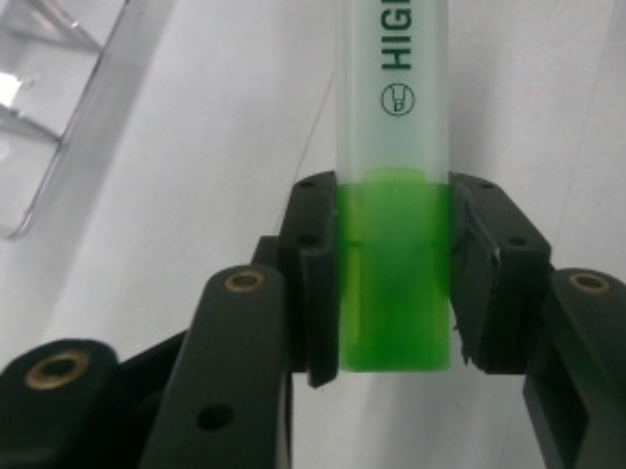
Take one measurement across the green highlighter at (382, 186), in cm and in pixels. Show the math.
Actual size ~ 2.1 cm
Edges: (339, 186), (446, 186)
Size in pixels = 446 - 339 = 107 px
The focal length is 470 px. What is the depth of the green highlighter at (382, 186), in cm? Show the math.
Distance from the camera = focal length * actual size / size in pixels = 470 * 2.1 / 107 = 9.2 cm
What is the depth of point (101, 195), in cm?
17.9
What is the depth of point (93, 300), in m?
0.170
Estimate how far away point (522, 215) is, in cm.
9.1
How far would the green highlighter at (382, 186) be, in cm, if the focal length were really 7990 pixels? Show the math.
Distance from the camera = focal length * actual size / size in pixels = 7990 * 2.1 / 107 = 156.8 cm
